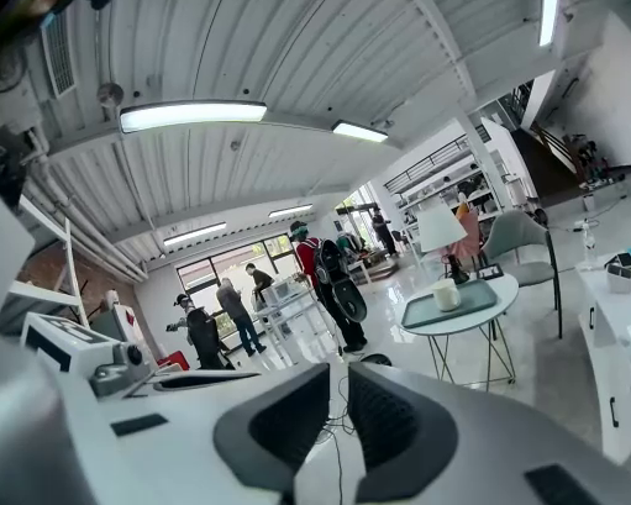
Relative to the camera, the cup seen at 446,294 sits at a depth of 0.52 metres.
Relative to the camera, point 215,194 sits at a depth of 3.06 metres.
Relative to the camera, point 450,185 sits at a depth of 3.06 metres.
